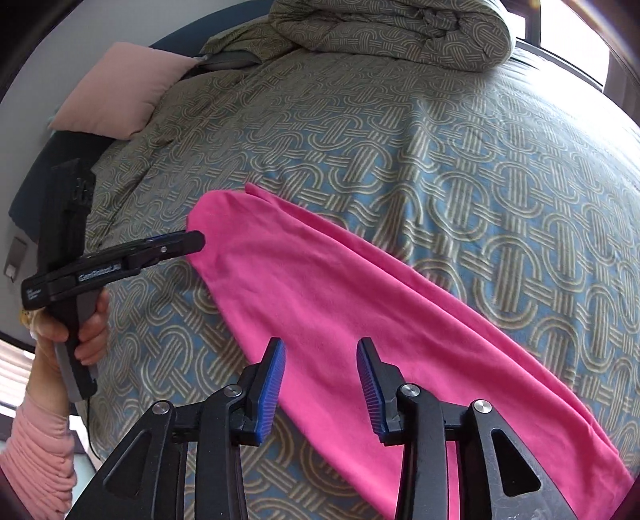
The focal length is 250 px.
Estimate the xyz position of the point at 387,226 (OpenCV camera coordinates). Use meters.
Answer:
(0.059, -0.050, 0.213)

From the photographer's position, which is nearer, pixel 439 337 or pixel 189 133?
pixel 439 337

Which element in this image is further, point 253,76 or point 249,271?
point 253,76

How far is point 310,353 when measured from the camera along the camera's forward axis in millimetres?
180

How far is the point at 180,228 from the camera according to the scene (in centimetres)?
29.0

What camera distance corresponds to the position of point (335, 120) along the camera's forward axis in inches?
11.80

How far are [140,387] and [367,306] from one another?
26.3cm

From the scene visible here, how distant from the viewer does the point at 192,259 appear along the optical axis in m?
0.24

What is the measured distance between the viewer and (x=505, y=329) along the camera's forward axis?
0.506 feet

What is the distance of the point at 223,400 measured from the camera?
7.2cm

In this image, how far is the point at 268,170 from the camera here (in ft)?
0.93

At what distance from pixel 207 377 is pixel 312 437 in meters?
0.11

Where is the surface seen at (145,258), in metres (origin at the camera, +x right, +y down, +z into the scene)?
(-0.166, -0.022, 0.189)

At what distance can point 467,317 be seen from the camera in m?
0.16

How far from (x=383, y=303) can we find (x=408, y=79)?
423 mm

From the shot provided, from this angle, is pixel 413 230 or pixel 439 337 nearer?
pixel 439 337

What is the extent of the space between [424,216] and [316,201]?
10.9cm
